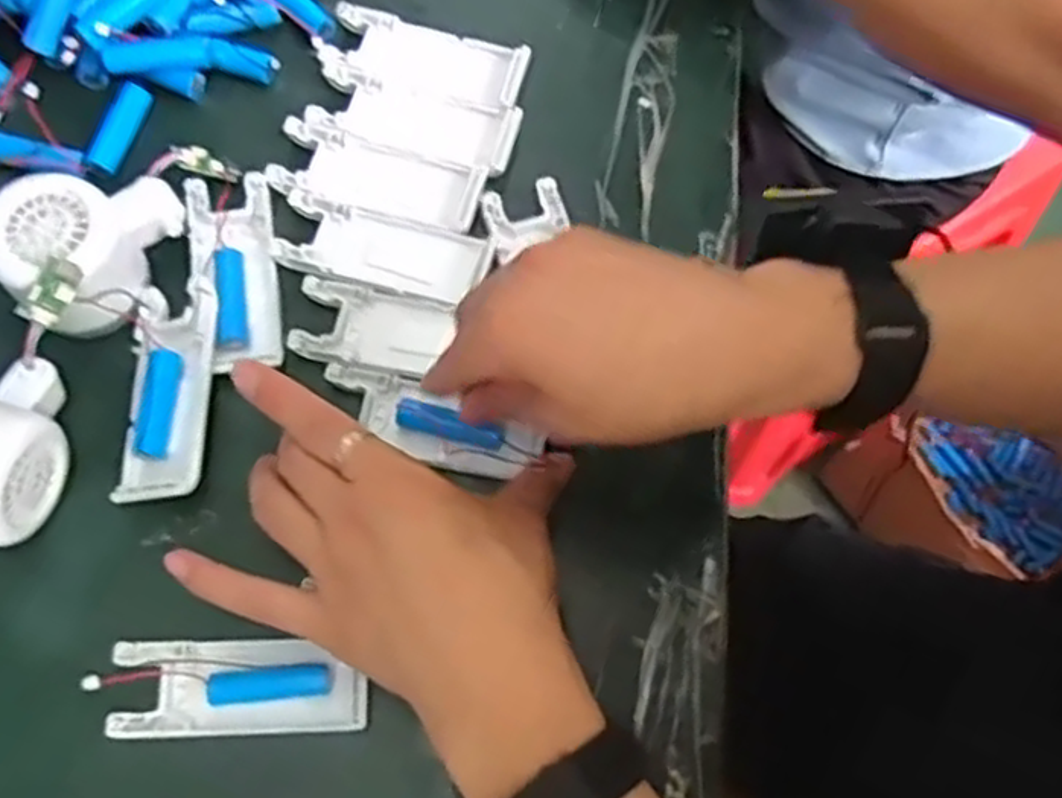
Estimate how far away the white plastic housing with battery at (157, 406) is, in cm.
43.6
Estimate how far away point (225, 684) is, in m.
0.395
